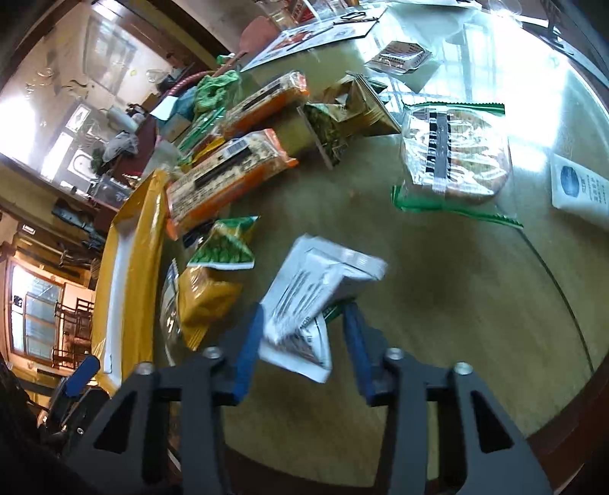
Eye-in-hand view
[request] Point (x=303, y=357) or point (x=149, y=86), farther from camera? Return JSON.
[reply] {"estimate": "point (x=149, y=86)"}
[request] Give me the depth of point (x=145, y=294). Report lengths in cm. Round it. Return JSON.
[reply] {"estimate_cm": 22}
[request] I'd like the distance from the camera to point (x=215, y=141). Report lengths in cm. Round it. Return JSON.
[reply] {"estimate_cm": 23}
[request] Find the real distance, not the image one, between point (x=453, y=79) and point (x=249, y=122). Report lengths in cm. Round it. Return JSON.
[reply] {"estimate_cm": 24}
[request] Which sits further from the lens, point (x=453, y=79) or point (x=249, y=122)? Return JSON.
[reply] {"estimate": "point (x=249, y=122)"}
